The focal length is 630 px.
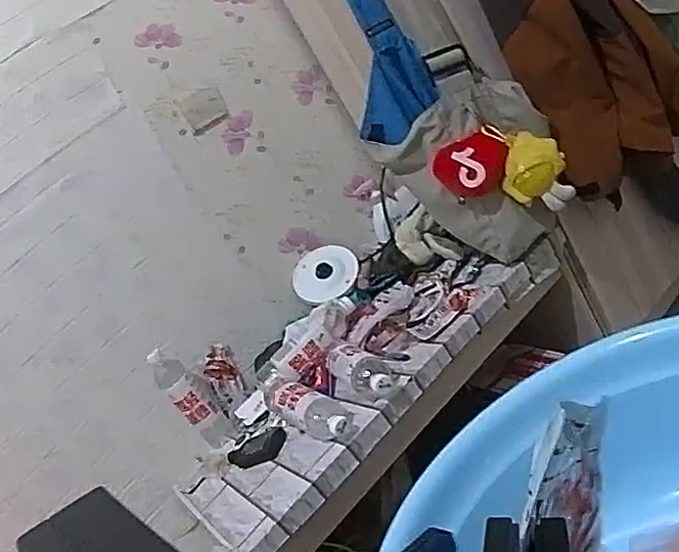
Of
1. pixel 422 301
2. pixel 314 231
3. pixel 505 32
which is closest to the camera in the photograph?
pixel 505 32

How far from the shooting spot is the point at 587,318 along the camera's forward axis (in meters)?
1.17

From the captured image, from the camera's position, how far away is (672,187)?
122.0 centimetres

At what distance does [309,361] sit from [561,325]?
0.50 m

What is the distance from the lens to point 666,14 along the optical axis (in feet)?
3.21

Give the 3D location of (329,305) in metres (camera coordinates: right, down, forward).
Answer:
(-0.019, 0.054, 1.190)

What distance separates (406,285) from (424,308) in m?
0.08

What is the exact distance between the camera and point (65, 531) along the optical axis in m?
0.13

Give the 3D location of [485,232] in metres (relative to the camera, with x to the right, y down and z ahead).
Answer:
(0.249, -0.077, 1.061)

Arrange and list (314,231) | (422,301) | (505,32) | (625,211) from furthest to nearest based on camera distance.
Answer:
1. (314,231)
2. (625,211)
3. (422,301)
4. (505,32)

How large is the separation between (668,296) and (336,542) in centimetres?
95.5

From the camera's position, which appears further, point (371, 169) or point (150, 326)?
point (371, 169)

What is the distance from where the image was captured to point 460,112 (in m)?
1.01

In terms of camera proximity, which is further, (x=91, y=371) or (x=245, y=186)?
(x=245, y=186)

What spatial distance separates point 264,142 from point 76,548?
125.6 cm

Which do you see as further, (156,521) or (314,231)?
(314,231)

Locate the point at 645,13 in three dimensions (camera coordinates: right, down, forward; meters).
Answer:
(0.496, -0.482, 0.934)

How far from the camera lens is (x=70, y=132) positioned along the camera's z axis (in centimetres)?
112.4

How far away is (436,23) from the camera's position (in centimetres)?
100.4

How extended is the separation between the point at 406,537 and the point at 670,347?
0.17 meters

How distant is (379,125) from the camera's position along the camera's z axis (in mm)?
1128

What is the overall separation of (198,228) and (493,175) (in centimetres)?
59.5

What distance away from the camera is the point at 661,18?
0.99m
